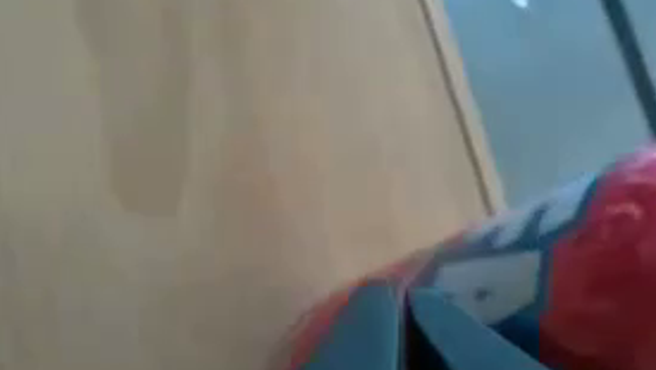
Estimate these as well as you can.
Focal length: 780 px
distance from camera to the spot at pixel column 354, row 115: 21.6 cm
viewer distance to the spot at pixel column 277, row 299: 19.0 cm
the spot at pixel column 552, row 29 farther than the spot at pixel column 60, row 235 by: 144.1 cm
the spot at pixel column 213, row 366 range from camera: 17.7 cm
lens-to-spot at pixel column 492, row 56 distance: 151.6 cm
the spot at pixel column 492, row 56 distance from the spot at pixel column 60, row 235: 142.3 cm
